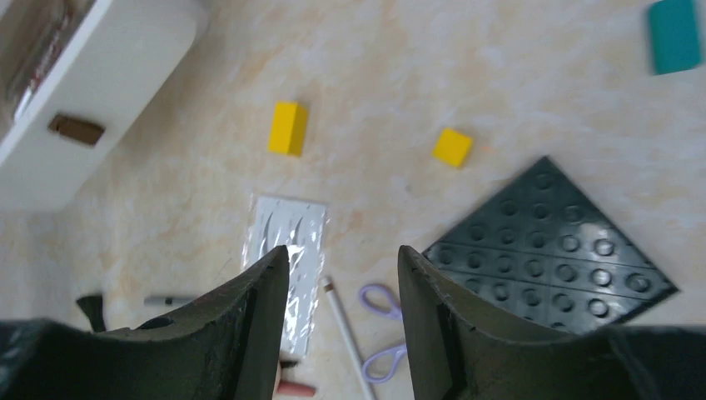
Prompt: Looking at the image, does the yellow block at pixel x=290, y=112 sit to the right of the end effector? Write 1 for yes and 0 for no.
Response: 0

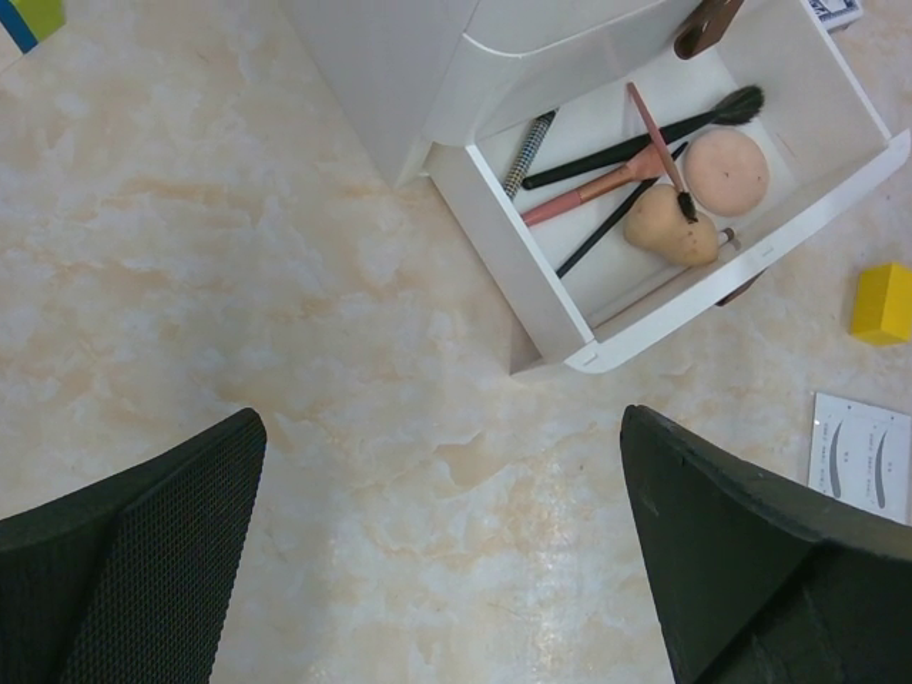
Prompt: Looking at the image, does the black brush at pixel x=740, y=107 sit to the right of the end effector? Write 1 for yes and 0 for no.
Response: 1

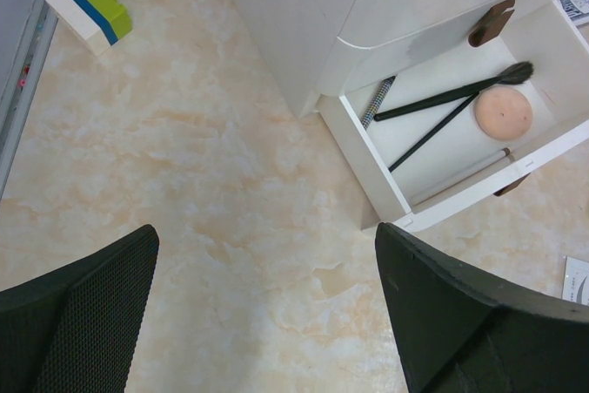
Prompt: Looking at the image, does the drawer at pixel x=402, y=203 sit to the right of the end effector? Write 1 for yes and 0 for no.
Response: 1

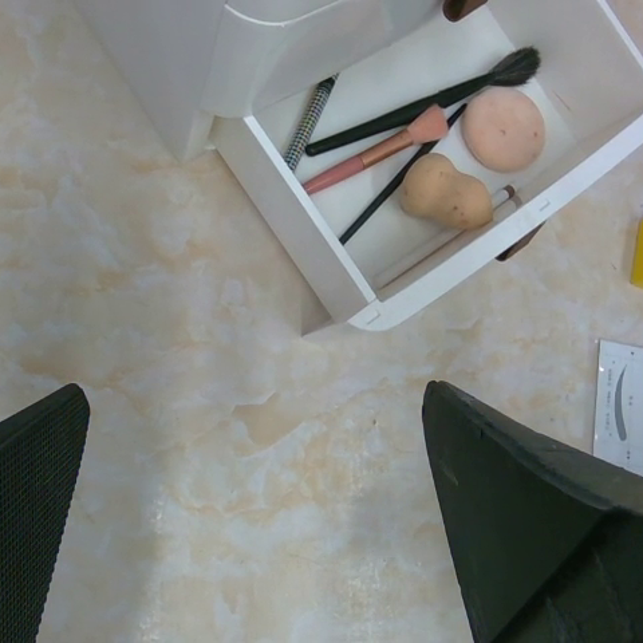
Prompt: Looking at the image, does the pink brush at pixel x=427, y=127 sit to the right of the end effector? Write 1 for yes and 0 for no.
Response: 1

